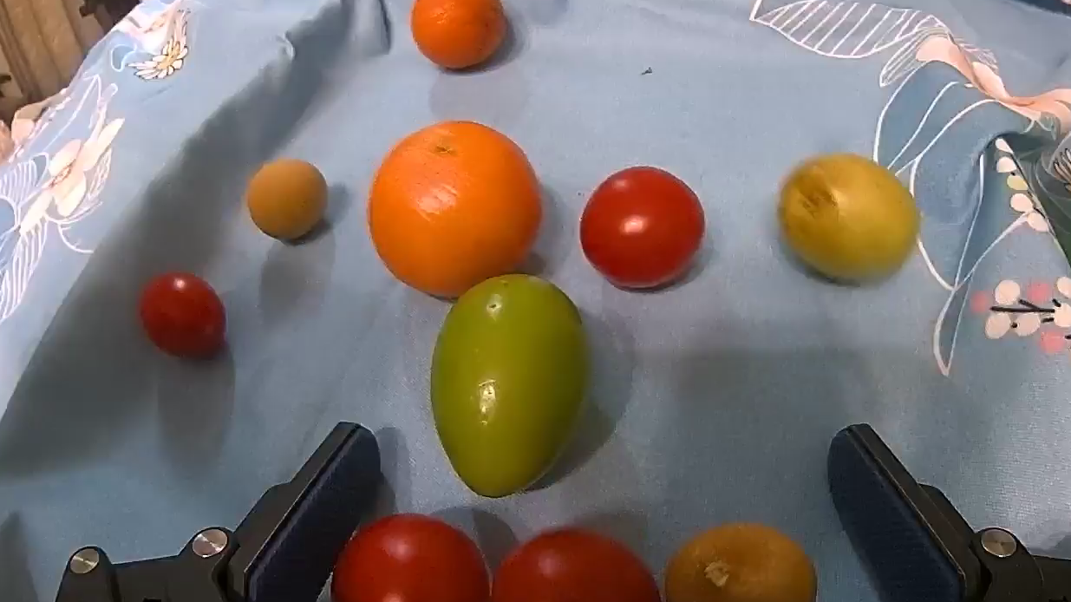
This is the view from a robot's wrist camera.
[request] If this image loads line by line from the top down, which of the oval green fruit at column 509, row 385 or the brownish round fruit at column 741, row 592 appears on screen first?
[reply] the oval green fruit
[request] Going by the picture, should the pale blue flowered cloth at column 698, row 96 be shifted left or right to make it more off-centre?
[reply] right
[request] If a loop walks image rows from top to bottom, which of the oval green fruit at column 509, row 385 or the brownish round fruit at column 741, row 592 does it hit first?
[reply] the oval green fruit
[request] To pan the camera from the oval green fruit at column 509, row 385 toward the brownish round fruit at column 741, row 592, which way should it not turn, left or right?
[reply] left
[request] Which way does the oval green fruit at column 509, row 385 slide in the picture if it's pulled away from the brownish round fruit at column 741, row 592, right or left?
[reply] left
